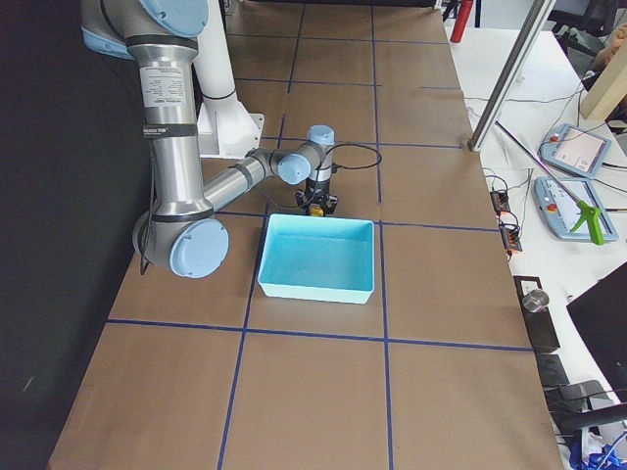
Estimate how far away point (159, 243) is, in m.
0.668
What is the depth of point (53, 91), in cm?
86.0
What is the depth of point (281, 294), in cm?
106.5
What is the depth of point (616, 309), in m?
0.845
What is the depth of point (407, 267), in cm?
113.9
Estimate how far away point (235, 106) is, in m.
1.337
